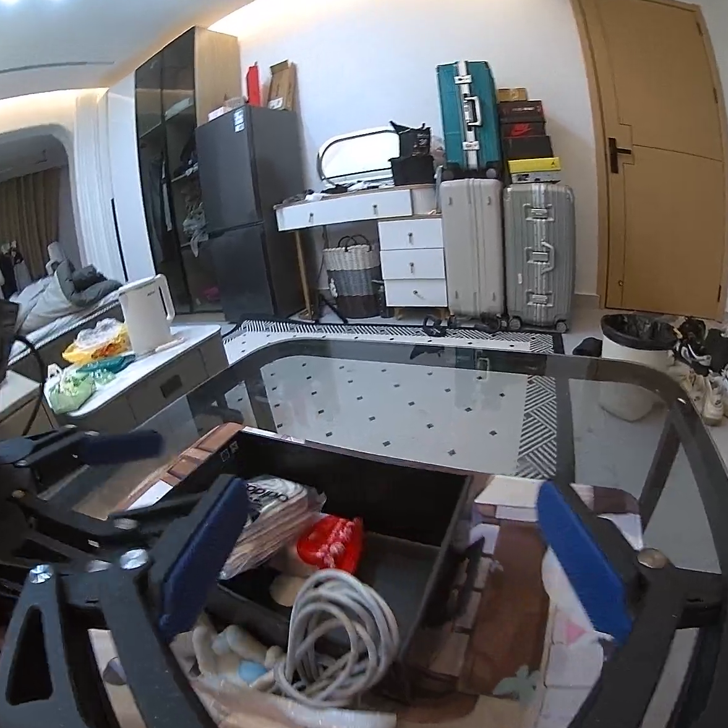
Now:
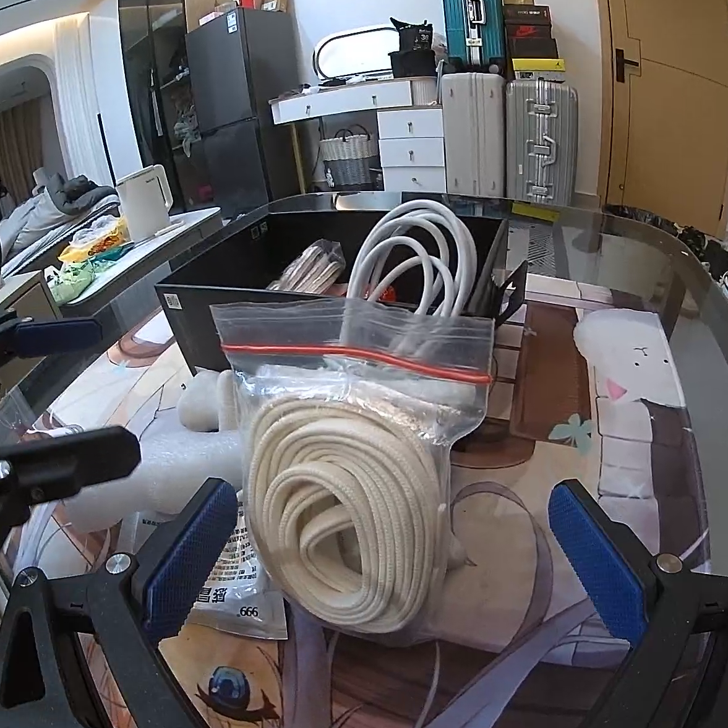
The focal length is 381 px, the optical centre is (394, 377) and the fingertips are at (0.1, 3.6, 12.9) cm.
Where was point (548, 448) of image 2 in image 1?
[490, 702]
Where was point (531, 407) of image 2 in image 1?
[482, 659]
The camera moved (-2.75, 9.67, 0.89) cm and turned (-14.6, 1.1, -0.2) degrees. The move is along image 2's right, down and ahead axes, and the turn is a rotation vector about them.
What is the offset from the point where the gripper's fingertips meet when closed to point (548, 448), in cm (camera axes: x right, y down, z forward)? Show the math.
Match in image 1: (490, 702)
Lens distortion: too large to triangulate
Estimated depth ≈ 17.2 cm
Right of the camera ≈ 7.5 cm
Down from the camera ≈ 3.4 cm
From the fingertips = (right, down, depth) - fingertips = (7.5, 3.4, 17.2) - (0.1, 3.6, 12.9) = (7.4, -0.2, 4.3) cm
Between the fingers? no
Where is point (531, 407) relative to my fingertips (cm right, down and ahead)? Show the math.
Match in image 1: (482, 659)
Lens distortion: too large to triangulate
Estimated depth ≈ 19.3 cm
Right of the camera ≈ 7.3 cm
Down from the camera ≈ 1.6 cm
From the fingertips = (right, down, depth) - fingertips = (7.3, 1.6, 19.3) - (0.1, 3.6, 12.9) = (7.2, -2.0, 6.4) cm
Between the fingers? no
